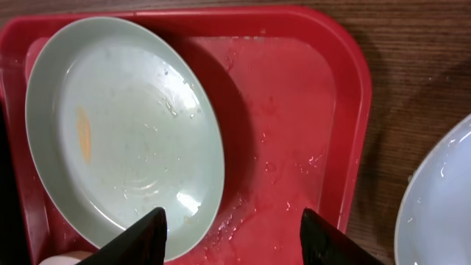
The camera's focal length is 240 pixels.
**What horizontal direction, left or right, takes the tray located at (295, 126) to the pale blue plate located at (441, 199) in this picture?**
Right

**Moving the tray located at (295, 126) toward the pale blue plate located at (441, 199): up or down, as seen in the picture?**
Down

